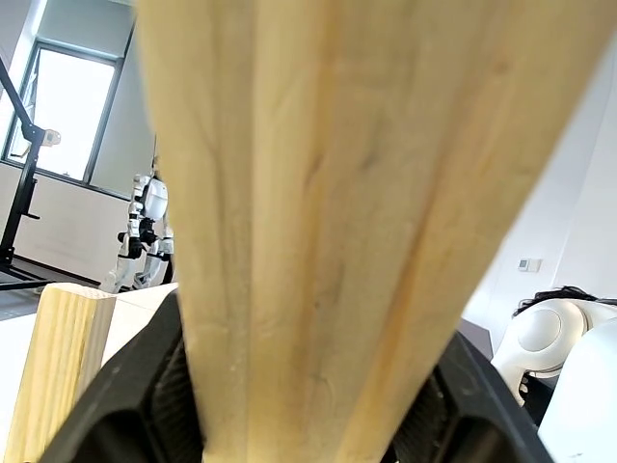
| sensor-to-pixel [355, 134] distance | 0.067 m |
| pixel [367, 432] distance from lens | 0.065 m |
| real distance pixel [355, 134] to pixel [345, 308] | 0.039 m |
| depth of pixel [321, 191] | 0.064 m |
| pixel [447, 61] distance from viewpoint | 0.056 m |
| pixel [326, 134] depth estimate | 0.063 m |
